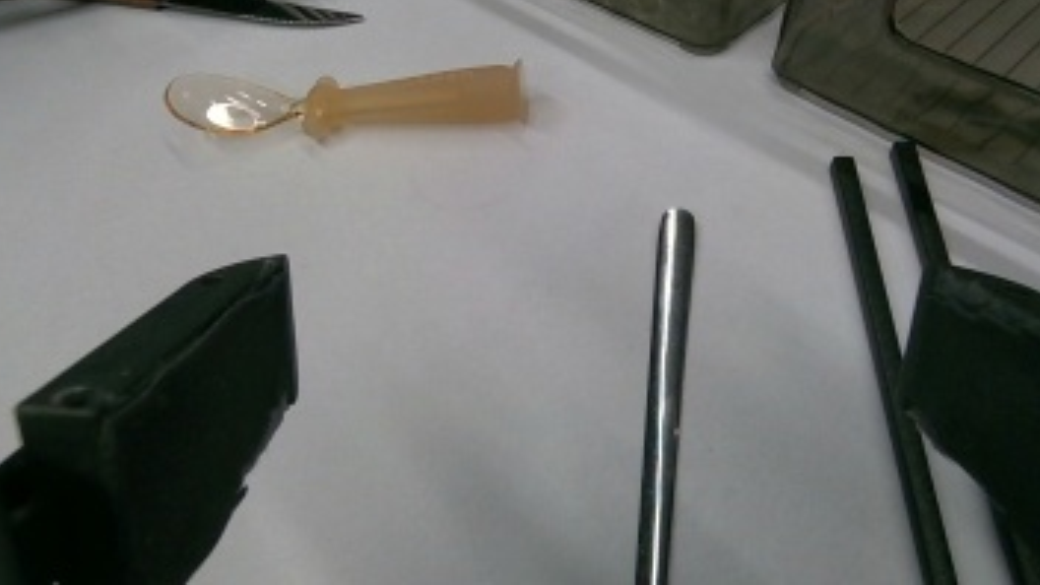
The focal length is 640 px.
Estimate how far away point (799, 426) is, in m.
0.145
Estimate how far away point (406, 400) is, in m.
0.159
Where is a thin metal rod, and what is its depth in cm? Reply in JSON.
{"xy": [678, 237], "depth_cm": 18.4}
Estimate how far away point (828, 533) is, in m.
0.130
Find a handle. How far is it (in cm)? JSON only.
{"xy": [465, 96], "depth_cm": 21.9}
